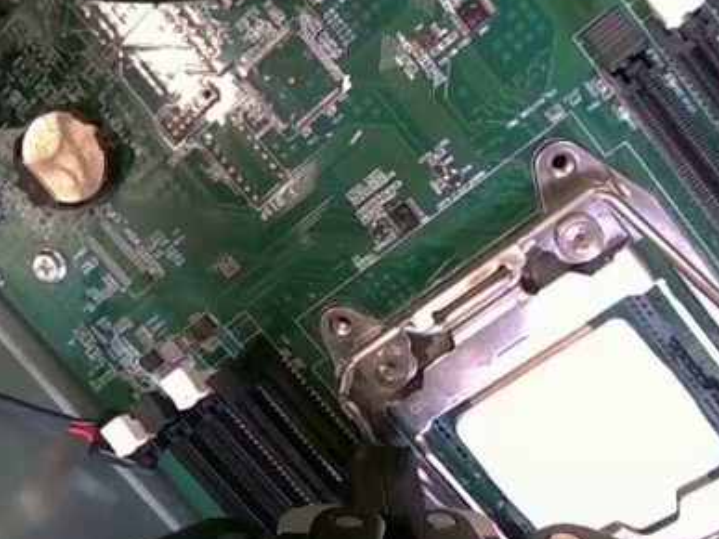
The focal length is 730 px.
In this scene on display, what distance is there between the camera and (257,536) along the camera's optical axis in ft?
0.340

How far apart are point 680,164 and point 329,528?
91mm

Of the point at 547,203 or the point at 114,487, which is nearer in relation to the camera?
the point at 547,203

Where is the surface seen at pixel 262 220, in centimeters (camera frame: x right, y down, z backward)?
(-2.1, -1.1, -15.7)

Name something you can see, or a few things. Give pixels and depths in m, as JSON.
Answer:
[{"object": "round silver coin battery", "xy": [67, 155], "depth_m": 0.155}, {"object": "cpu", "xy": [591, 424], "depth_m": 0.150}, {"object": "green motherboard", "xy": [285, 80], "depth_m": 0.148}]

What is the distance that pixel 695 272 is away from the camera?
0.424ft

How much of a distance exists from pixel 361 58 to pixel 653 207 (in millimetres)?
63

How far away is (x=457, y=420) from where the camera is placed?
0.510ft

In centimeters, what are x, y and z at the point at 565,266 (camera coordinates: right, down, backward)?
(4.0, -0.1, -14.4)

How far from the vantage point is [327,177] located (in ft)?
0.499

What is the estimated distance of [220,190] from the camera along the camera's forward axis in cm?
15.7

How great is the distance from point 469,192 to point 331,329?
0.139ft

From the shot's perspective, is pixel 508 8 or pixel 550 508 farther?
pixel 550 508

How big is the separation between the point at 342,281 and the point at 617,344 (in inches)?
2.24

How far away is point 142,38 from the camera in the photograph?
0.491ft

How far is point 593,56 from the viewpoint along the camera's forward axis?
13.7 cm

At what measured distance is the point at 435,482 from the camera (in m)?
0.164
